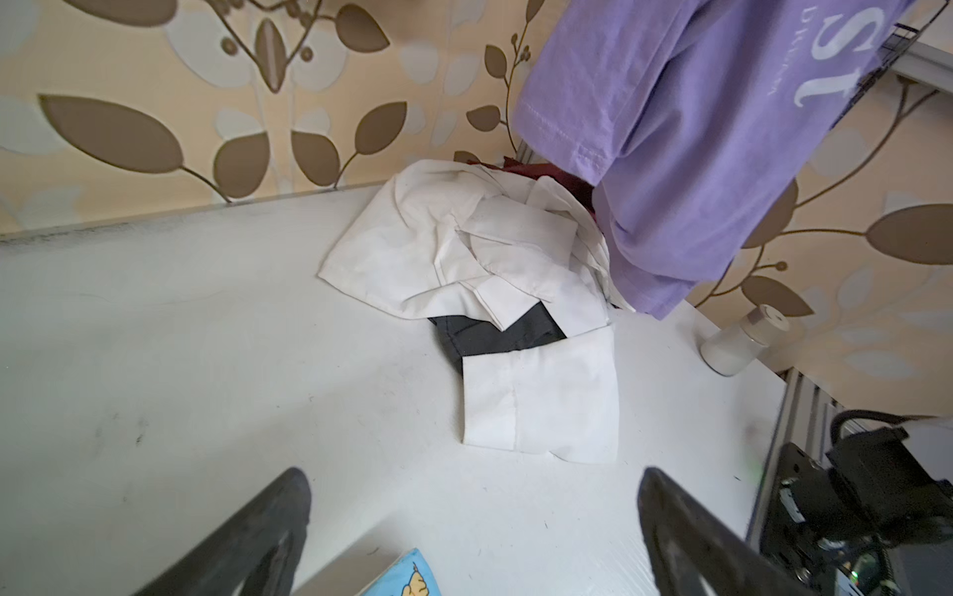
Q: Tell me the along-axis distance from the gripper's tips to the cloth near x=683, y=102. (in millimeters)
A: ~238 millimeters
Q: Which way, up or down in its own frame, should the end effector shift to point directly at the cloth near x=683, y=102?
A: up
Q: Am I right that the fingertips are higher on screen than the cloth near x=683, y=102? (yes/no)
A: no
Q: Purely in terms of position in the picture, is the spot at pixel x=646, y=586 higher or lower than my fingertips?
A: lower
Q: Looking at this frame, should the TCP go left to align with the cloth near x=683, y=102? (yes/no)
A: no
